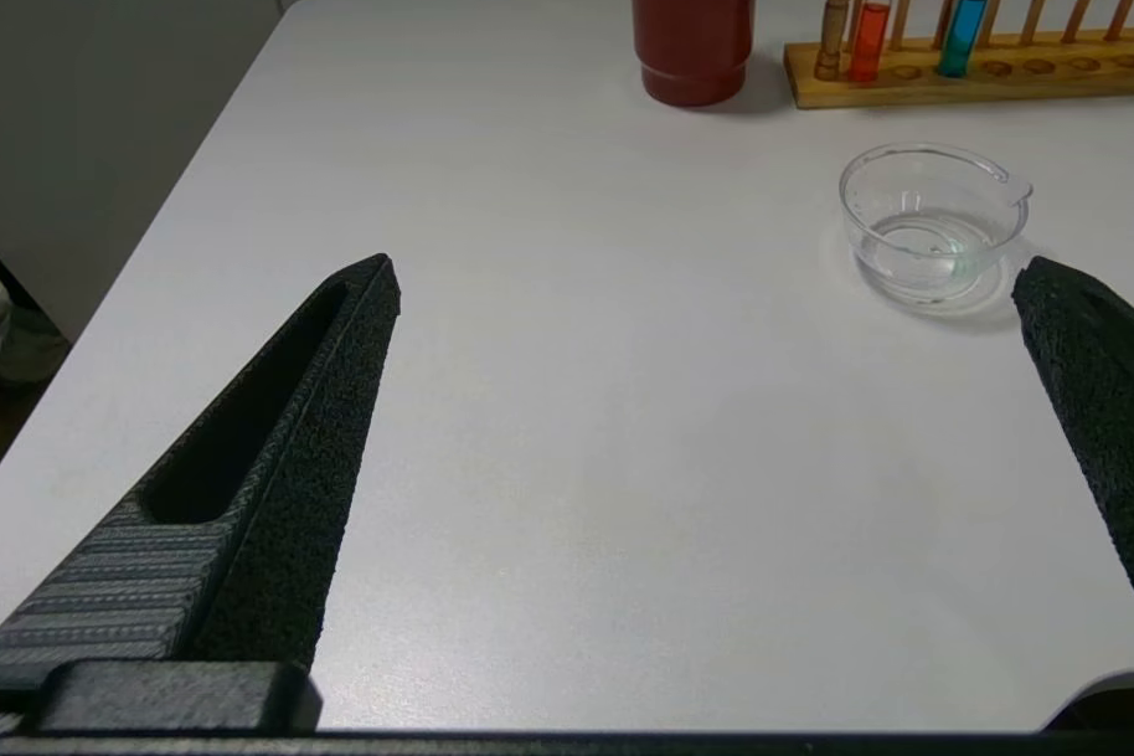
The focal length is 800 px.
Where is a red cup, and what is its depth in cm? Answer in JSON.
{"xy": [702, 52], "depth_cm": 49.7}
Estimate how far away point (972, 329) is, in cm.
37.7
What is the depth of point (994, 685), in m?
0.267
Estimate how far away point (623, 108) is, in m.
0.518
